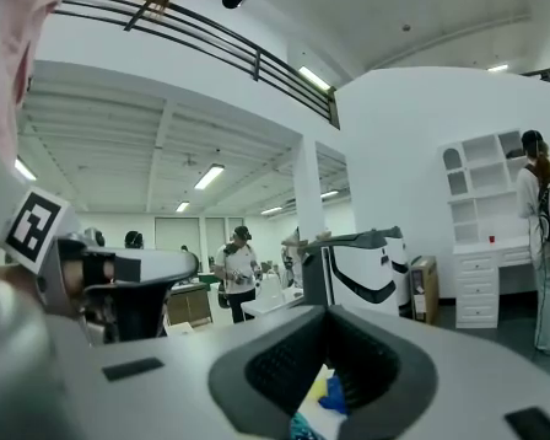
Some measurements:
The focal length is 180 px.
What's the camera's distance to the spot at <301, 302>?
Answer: Approx. 178cm
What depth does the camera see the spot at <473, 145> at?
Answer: Approx. 111cm
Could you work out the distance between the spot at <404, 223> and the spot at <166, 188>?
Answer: Approx. 460cm
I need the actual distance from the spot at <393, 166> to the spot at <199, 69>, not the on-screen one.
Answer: Approx. 243cm
